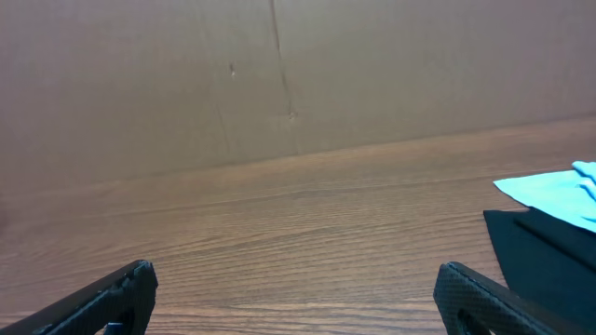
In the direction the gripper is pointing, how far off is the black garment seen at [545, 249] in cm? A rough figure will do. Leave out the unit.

17

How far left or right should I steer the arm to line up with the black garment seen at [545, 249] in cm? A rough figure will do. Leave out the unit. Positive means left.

-25

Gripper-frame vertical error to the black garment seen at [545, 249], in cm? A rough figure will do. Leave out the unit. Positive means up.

-13

